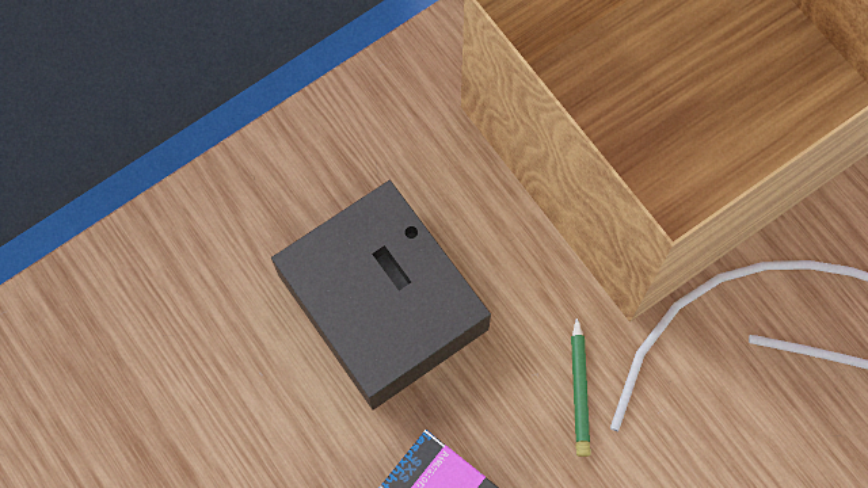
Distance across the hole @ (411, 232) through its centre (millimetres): 8
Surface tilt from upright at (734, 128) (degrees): 90
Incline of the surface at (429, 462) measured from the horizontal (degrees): 0
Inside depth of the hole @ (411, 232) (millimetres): 13
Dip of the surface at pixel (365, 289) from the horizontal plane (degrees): 0
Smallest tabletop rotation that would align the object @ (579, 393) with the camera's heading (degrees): 1
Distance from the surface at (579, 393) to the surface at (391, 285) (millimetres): 137
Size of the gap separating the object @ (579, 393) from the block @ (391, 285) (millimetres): 53
